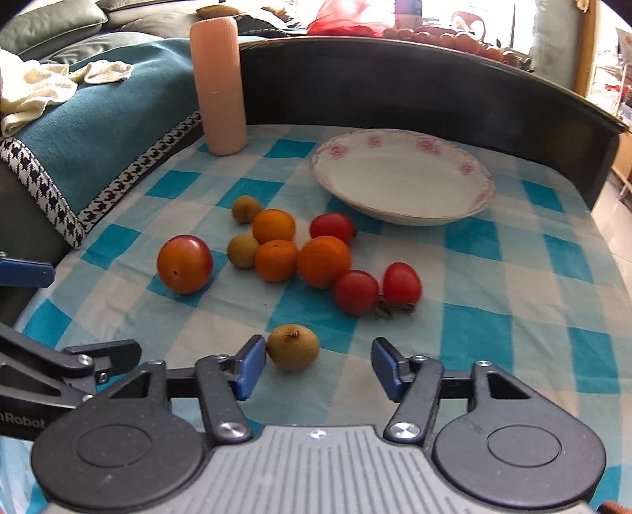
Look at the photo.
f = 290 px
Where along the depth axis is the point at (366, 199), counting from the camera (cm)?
26.9 centimetres
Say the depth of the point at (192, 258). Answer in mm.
191 millimetres
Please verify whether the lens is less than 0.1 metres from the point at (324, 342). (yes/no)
No
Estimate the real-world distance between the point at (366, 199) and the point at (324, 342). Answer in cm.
14.8 centimetres
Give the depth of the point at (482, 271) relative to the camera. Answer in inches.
8.4 inches
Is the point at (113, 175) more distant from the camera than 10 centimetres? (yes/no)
Yes
